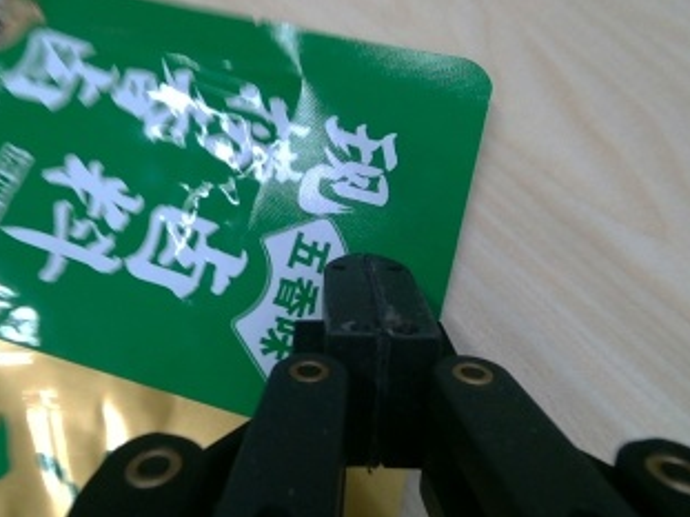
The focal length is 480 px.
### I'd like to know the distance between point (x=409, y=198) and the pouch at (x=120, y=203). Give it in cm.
7.2

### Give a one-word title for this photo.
Grasping

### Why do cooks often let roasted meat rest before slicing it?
Resting helps the meat hold on to its juices when it is cut.

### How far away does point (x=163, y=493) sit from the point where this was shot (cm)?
5.0

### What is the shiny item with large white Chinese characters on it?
A food package

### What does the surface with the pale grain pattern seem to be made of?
It seems to be made of light-coloured wood or a wood-look laminate.

